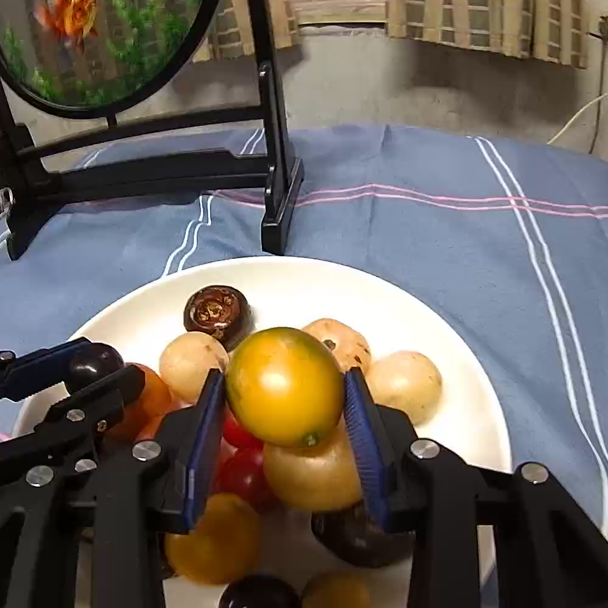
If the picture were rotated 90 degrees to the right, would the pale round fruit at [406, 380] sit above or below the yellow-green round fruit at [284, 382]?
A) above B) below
B
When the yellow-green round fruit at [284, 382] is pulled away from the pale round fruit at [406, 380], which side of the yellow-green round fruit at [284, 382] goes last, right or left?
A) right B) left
A
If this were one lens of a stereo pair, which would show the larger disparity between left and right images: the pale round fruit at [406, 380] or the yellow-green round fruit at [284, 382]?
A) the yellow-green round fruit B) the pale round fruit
A
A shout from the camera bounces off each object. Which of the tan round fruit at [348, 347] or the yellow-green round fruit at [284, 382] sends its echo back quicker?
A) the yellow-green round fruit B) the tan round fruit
A
